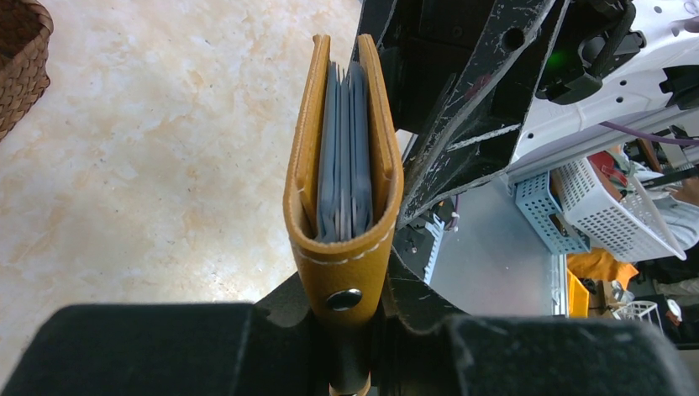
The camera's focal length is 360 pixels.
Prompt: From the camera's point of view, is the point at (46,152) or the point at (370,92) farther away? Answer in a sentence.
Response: That's the point at (46,152).

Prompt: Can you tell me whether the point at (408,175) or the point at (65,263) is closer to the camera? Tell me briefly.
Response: The point at (408,175), it seems.

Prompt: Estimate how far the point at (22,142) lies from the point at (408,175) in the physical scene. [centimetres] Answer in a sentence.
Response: It's about 30.6 cm.

